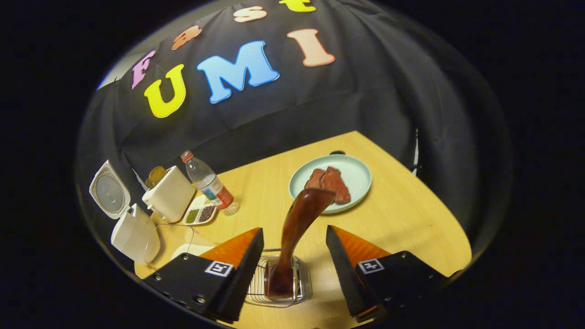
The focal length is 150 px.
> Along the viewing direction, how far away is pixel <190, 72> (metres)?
Roughly 0.481 m
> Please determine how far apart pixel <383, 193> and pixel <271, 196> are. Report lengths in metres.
Roughly 0.288 m
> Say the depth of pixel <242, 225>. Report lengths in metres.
Roughly 0.332 m
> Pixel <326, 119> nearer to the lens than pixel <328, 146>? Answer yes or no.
No
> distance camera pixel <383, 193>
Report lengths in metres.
Roughly 0.270 m
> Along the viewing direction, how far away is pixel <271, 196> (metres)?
Roughly 0.398 m
